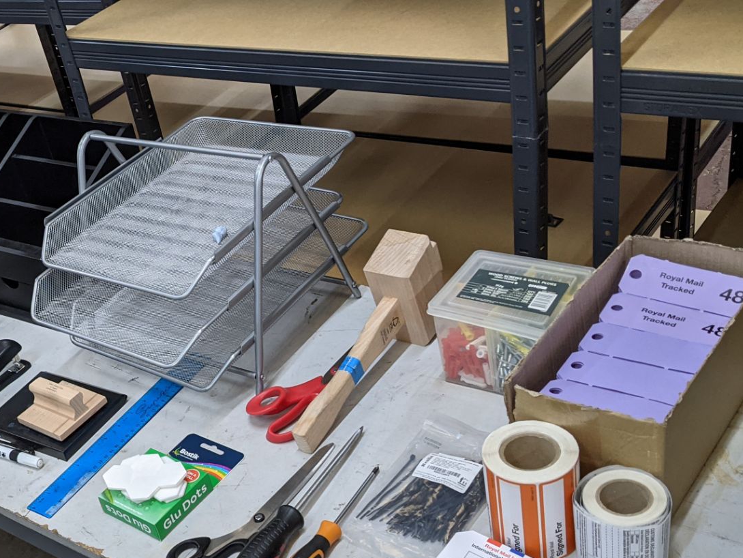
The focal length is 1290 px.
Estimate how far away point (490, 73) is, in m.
1.316
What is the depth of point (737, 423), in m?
1.205
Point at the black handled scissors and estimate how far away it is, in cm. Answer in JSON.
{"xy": [232, 541], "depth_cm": 119.8}
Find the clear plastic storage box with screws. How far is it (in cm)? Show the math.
Location: (499, 314)
Endpoints: (442, 365), (556, 262)
Size in pixels = sqrt((556 - 442)^2 + (365 - 262)^2) = 154 px
Physical size: about 15.2 cm
Distance = focal length * physical size / size in pixels = 1290 * 15.2 / 154 = 127.3 cm
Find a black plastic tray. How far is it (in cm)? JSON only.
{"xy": [1, 204], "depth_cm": 166.0}
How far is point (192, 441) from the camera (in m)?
1.336
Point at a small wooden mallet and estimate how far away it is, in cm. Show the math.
Location: (387, 322)
Endpoints: (303, 451), (427, 236)
Size in pixels = sqrt((427 - 303)^2 + (451 - 236)^2) = 248 px
Physical size: about 26.0 cm
Distance = focal length * physical size / size in pixels = 1290 * 26.0 / 248 = 135.2 cm
